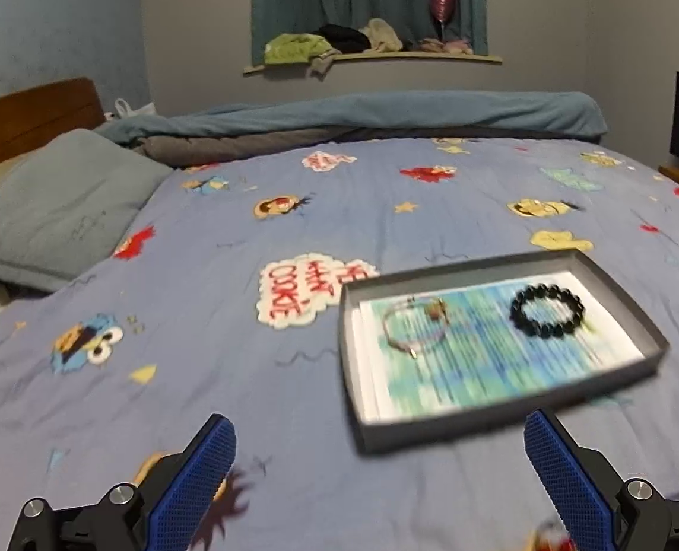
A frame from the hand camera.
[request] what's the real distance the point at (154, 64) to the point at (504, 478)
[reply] approximately 262.2 centimeters
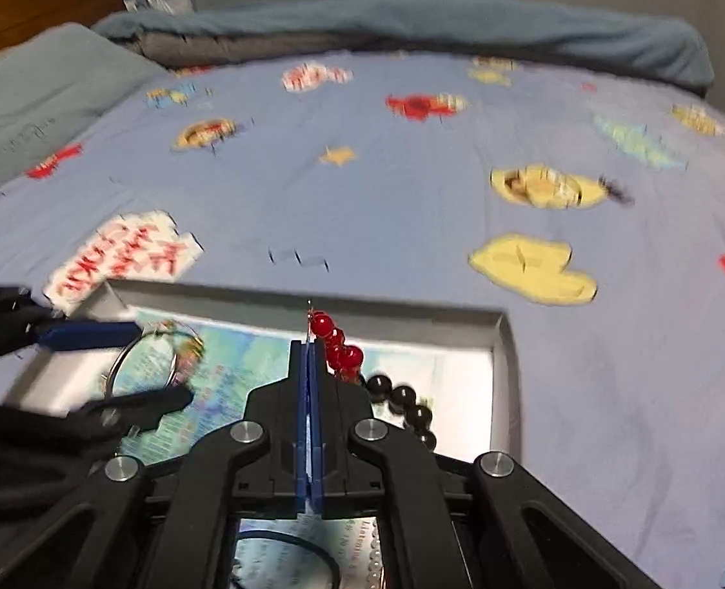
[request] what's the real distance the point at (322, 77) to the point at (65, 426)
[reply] approximately 77.0 centimeters
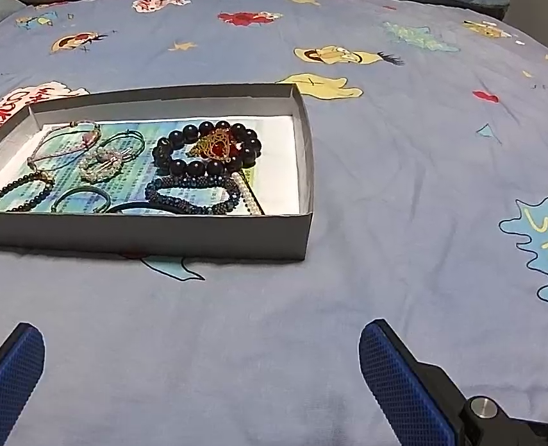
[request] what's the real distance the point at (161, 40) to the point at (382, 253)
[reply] approximately 55.7 centimeters
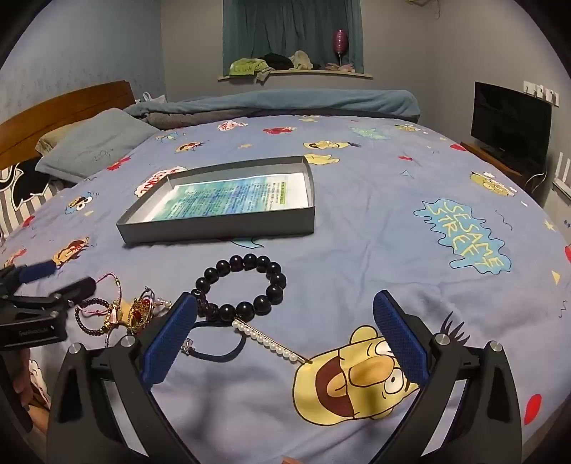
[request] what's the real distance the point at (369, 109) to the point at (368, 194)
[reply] approximately 95.9 centimeters
